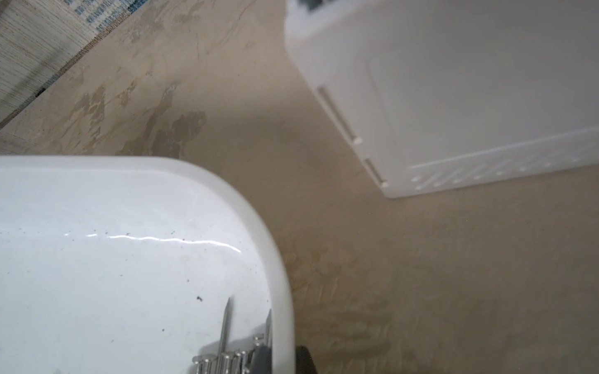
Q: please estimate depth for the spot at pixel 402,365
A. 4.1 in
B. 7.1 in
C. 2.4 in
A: A
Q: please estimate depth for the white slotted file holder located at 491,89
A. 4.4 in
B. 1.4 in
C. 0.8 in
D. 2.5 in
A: D
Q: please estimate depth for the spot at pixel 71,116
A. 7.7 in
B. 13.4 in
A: B
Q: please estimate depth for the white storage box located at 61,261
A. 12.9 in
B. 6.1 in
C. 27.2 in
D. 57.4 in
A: B
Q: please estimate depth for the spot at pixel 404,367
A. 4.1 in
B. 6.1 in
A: A
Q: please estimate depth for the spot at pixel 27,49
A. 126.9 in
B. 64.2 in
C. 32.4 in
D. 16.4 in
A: D
